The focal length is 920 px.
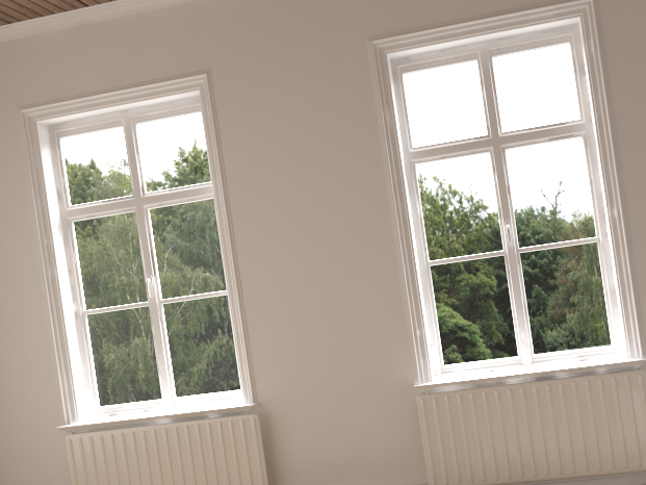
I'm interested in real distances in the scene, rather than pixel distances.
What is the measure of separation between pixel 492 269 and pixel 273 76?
1662 millimetres

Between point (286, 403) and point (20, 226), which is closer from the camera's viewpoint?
point (286, 403)

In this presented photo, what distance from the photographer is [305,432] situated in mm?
5242

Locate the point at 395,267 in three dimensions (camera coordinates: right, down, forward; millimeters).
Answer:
(407, 143, 5146)

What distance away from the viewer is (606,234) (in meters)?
5.08

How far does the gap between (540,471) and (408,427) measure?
753 mm

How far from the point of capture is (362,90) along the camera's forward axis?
5.20 meters

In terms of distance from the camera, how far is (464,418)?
16.3 ft

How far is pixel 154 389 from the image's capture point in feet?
18.6

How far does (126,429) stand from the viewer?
5.40 metres

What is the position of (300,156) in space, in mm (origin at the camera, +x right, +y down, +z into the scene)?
(-129, -485, 5273)

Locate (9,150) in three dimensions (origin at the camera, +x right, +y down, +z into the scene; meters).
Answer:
(-1.90, -0.56, 5.66)

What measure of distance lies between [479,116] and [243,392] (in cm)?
209

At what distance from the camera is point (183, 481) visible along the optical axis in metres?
5.31

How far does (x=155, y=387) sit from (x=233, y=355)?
55 centimetres

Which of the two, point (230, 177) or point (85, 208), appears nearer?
point (230, 177)

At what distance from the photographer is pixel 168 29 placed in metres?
5.46

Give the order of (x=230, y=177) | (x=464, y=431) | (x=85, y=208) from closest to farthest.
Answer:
(x=464, y=431), (x=230, y=177), (x=85, y=208)

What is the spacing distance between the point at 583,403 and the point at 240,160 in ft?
7.65

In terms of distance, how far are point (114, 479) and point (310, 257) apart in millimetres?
1760

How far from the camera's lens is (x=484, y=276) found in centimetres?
525

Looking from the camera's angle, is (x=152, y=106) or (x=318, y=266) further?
(x=152, y=106)

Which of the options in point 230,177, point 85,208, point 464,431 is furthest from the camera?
point 85,208
